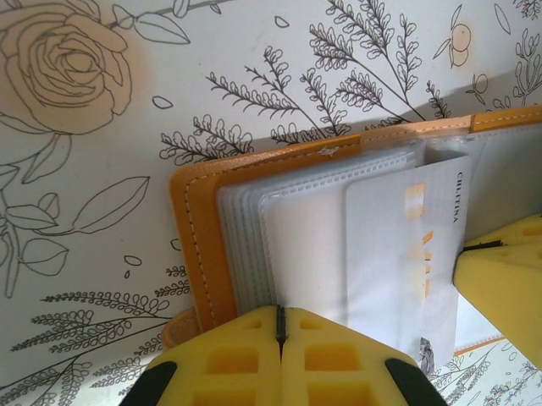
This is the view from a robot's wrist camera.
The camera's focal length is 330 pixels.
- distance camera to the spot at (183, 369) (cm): 6.0
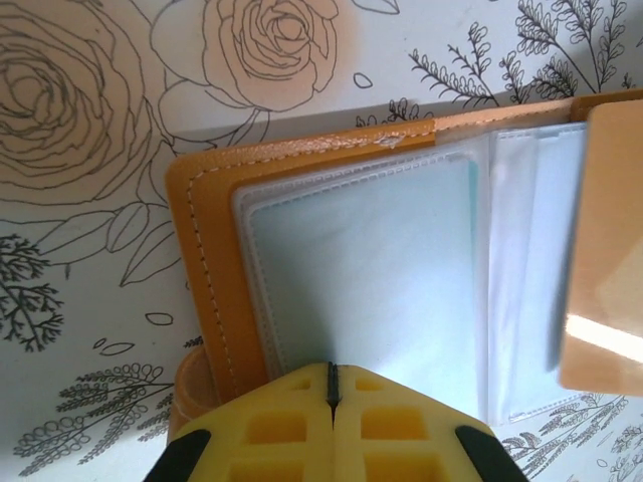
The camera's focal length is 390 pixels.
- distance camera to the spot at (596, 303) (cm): 12.2
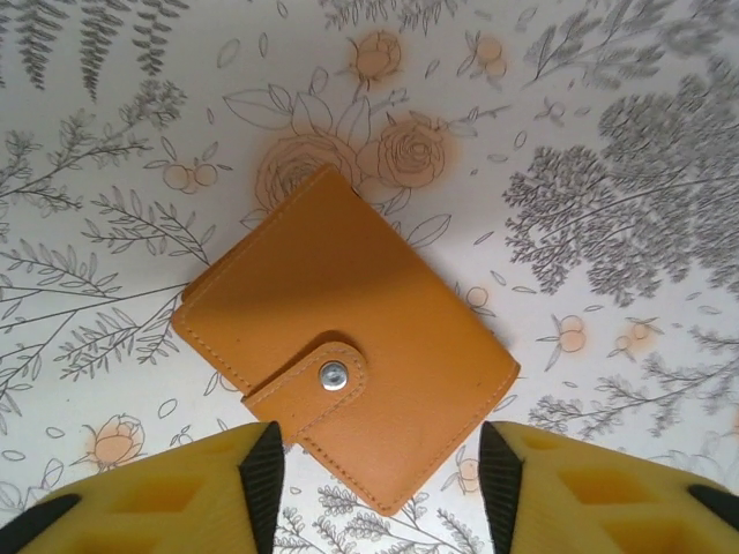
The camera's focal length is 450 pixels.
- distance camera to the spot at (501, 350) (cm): 16.6
